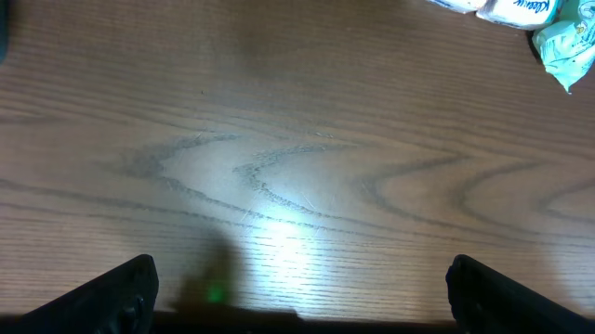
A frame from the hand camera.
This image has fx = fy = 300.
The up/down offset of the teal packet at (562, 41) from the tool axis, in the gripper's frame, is 5.8 cm up.
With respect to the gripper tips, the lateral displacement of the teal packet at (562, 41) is 21.8 cm right.
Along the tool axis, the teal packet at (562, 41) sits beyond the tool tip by 19.7 cm.
